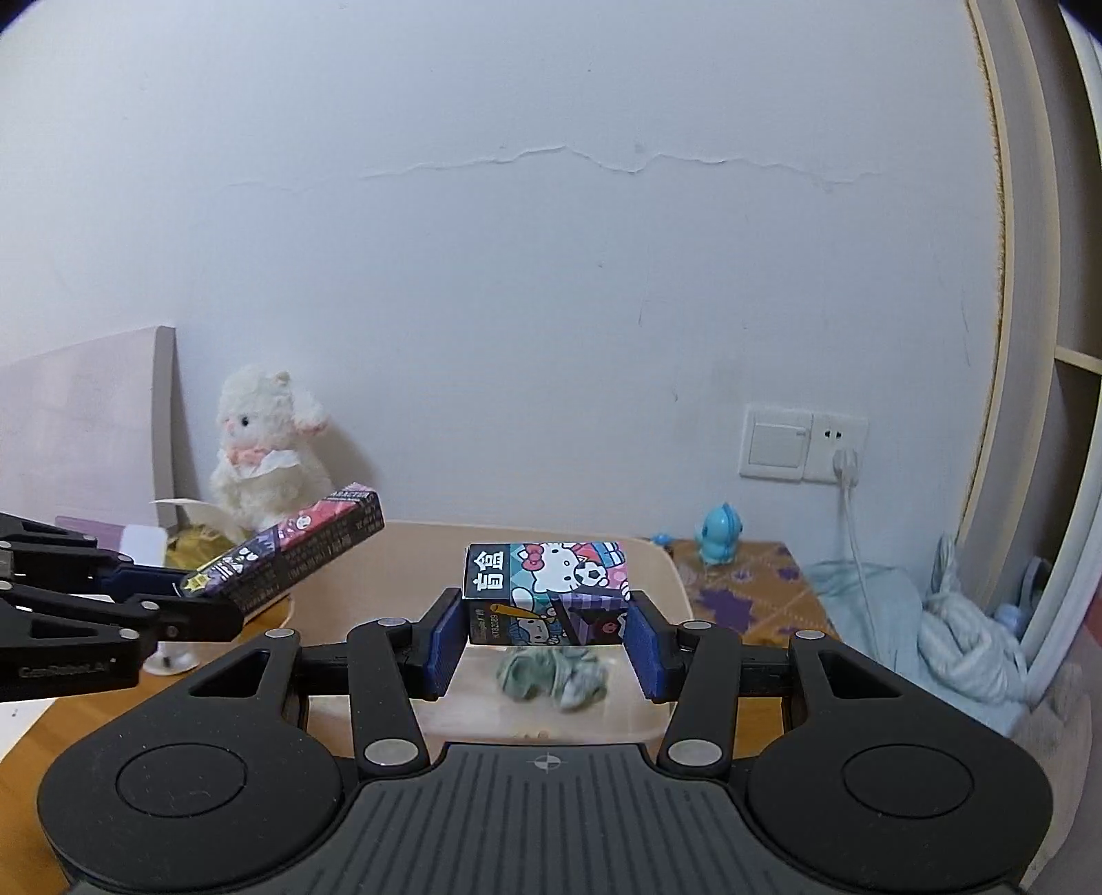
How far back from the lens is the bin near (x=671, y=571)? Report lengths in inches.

The camera is 13.5 inches from the bin near (x=671, y=571).

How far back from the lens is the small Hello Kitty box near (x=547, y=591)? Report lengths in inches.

The camera is 5.4 inches from the small Hello Kitty box near (x=547, y=591).

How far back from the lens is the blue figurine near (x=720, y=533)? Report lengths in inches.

The camera is 22.3 inches from the blue figurine near (x=720, y=533).

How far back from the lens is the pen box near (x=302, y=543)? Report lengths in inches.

The camera is 8.5 inches from the pen box near (x=302, y=543).

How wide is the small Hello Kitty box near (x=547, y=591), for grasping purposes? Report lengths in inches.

I'd estimate 1.2 inches.

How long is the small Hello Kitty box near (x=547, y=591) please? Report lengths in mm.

Somewhere around 44 millimetres.

